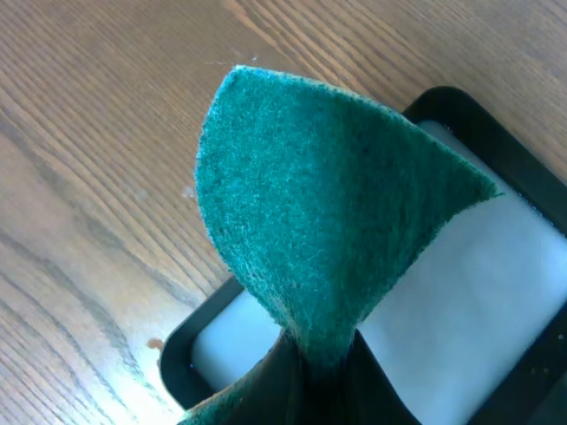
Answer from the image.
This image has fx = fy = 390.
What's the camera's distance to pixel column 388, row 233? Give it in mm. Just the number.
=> 80
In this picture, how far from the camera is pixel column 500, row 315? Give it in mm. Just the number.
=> 256
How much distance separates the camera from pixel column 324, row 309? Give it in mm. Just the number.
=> 78
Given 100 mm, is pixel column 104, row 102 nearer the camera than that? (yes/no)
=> No.
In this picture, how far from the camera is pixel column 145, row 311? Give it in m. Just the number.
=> 0.271
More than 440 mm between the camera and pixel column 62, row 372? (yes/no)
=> No.
